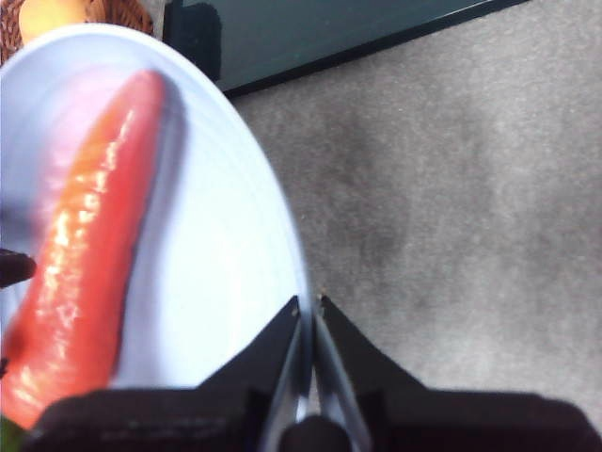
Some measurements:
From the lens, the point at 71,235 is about 17.3 cm away.
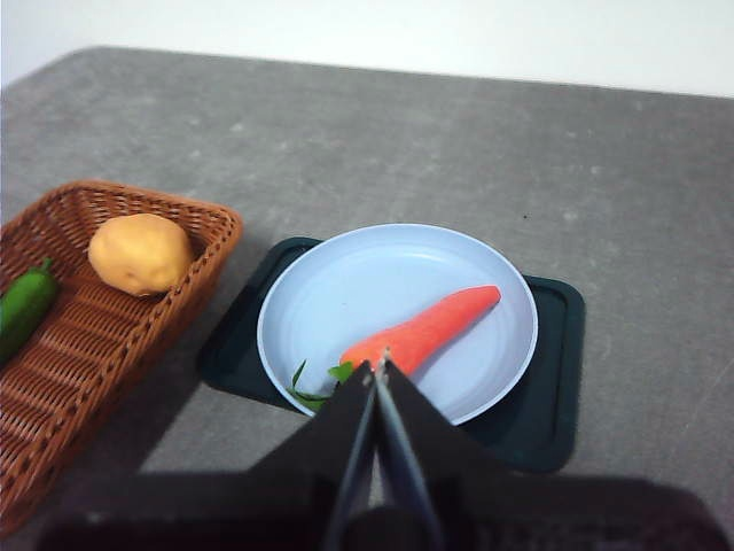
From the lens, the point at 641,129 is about 57.7 cm away.
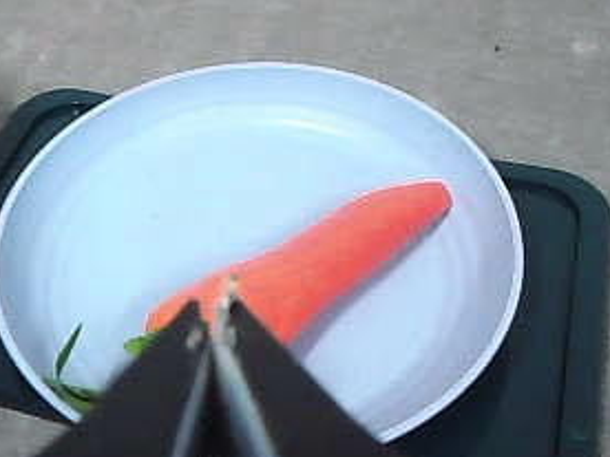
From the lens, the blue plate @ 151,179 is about 41.6 cm away.
